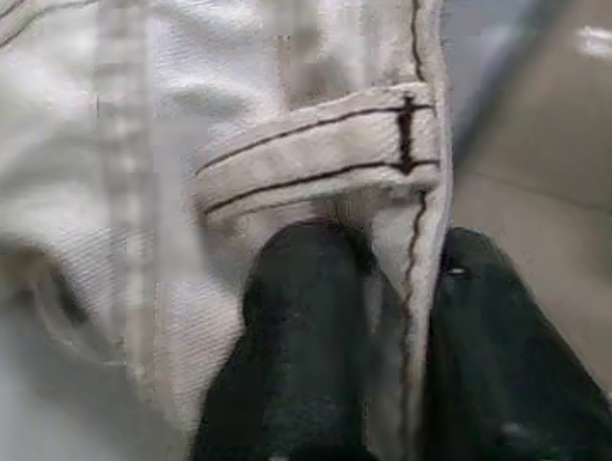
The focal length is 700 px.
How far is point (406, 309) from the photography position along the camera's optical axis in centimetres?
7.6

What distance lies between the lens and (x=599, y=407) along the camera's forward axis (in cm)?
6.3

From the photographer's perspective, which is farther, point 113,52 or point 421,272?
point 113,52

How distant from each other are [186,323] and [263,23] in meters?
0.05

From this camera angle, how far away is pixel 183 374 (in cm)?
11.3

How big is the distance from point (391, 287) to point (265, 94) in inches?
1.98

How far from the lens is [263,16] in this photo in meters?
0.12

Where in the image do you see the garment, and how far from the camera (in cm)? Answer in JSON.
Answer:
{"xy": [319, 139], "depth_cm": 8.8}

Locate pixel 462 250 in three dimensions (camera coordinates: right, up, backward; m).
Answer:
(0.018, -0.002, -0.078)

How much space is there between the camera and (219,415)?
0.06 metres

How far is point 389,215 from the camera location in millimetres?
83

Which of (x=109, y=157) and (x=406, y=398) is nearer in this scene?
(x=406, y=398)

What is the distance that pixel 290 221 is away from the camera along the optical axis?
0.09 meters

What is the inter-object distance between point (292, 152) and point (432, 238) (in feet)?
0.08

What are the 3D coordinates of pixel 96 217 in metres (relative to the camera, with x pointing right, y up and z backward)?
(-0.038, 0.002, -0.127)

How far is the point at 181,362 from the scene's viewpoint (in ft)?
0.37

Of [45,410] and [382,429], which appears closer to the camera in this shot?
[382,429]

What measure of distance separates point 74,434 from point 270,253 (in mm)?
141
